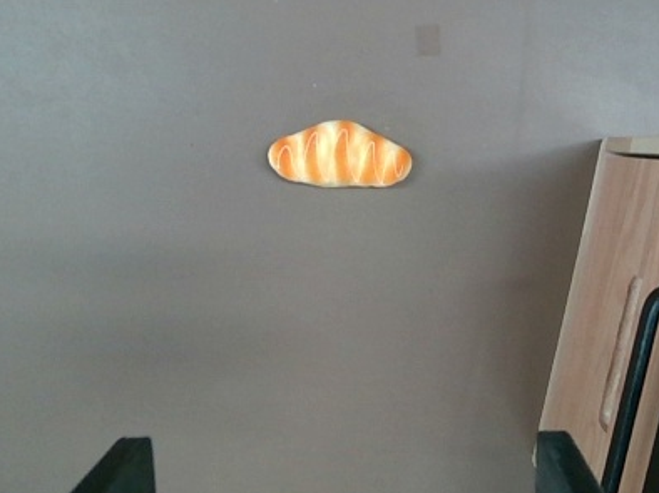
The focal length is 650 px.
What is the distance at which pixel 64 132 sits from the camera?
663 mm

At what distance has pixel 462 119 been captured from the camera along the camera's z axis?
61.9 centimetres

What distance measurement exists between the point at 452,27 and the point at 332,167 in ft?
0.590

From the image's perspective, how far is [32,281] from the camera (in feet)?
2.268

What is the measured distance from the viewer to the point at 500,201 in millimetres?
628

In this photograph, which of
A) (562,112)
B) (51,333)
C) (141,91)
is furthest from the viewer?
(51,333)

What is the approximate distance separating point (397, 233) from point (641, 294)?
0.812 ft

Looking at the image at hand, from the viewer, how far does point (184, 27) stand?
63.4 cm

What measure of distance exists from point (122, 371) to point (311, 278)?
220 millimetres

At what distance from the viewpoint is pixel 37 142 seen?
66.8cm

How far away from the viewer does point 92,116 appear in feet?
2.157

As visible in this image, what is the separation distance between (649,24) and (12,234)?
26.19 inches

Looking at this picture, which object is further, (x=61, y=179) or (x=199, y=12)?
(x=61, y=179)

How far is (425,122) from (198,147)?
226 mm

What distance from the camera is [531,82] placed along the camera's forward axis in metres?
0.607

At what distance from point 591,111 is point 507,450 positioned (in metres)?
0.355

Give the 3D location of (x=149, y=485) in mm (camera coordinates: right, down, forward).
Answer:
(-39, 53, 151)

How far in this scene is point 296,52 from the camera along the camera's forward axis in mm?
626

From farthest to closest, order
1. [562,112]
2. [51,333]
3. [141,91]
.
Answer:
1. [51,333]
2. [141,91]
3. [562,112]

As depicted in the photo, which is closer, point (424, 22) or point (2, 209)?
point (424, 22)

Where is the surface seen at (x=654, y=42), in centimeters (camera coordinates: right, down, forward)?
(31.4, -19.7, 58.8)

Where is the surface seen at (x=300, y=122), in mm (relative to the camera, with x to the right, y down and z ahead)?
(-28, -122, 636)

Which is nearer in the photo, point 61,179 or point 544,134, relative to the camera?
point 544,134
